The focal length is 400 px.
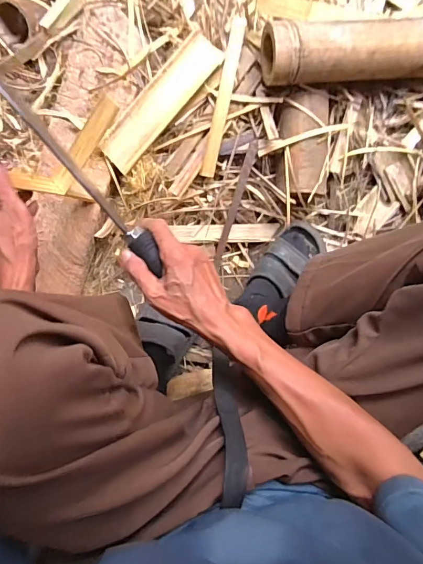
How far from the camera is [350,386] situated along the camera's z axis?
42.2cm

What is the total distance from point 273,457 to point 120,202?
464mm

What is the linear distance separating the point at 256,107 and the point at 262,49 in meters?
0.08

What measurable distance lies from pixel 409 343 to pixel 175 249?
9.86 inches

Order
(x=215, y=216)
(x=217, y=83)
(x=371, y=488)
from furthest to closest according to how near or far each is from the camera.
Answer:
(x=215, y=216) > (x=217, y=83) > (x=371, y=488)

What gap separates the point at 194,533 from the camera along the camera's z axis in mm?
336

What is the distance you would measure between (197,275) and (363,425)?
219mm

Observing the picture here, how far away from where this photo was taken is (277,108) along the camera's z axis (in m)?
0.64

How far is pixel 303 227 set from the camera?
688 millimetres

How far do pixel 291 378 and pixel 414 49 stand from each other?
1.711 feet

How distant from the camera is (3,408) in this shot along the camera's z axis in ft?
0.57

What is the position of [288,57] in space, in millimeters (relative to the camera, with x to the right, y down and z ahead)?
(107, -310, 565)

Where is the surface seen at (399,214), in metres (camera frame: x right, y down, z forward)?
(0.329, -0.118, 0.699)

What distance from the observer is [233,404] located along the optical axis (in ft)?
1.44

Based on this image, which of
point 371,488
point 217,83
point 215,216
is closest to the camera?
point 371,488

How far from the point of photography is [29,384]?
18.4cm

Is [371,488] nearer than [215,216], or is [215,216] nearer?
[371,488]

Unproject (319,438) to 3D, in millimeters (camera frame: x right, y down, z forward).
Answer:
(105, 152, 381)

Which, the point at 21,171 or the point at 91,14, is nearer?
the point at 21,171

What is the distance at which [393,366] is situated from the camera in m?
0.40

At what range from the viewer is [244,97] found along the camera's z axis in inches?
24.87

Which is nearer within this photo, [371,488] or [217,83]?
[371,488]

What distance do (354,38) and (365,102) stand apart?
0.386 feet
